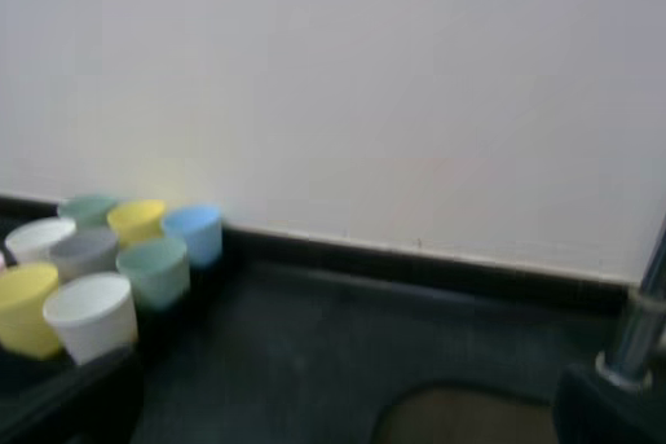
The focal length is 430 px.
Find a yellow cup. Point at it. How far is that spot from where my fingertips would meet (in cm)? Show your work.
Where the fingertips would meet: at (349, 359), depth ≈ 9.9 cm
Yellow cup: at (7, 298), depth ≈ 45.1 cm
Ahead = object depth - fingertip depth = 45.1 - 9.9 = 35.2 cm
Right of the fingertips ≈ -36.7 cm
Down from the fingertips ≈ 4.3 cm
Straight-line distance = sqrt(ahead^2 + right^2 + down^2) = sqrt(35.2^2 + (-36.7)^2 + 4.3^2) = 51.0 cm
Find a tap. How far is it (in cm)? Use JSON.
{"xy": [622, 361], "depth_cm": 40.5}
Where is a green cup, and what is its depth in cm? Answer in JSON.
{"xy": [157, 290], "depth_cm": 46.8}
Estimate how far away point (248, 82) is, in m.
0.502
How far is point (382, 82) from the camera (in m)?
0.454
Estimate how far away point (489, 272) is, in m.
0.505
